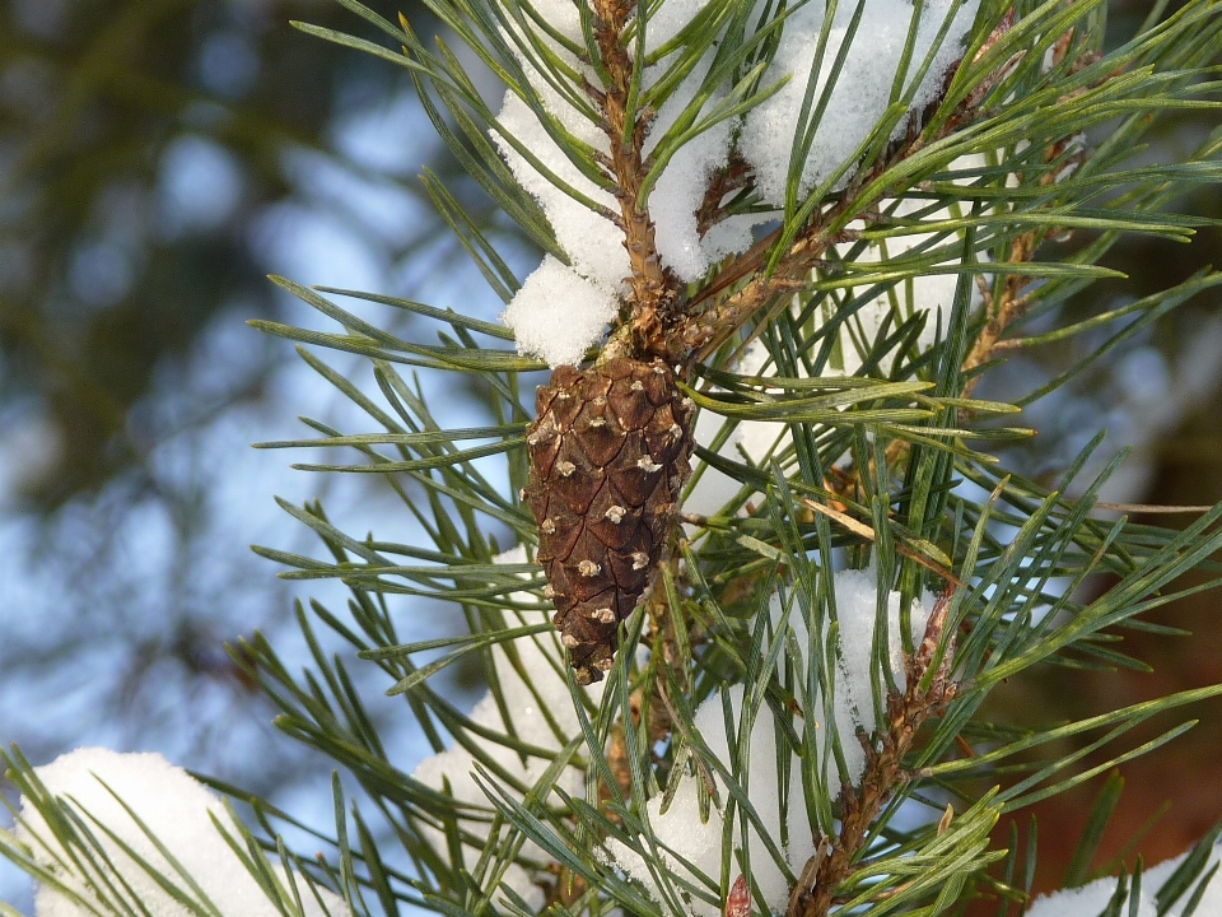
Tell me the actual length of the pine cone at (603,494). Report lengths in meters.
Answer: 0.047
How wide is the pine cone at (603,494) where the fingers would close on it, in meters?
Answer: 0.021
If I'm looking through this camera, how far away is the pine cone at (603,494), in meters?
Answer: 0.213
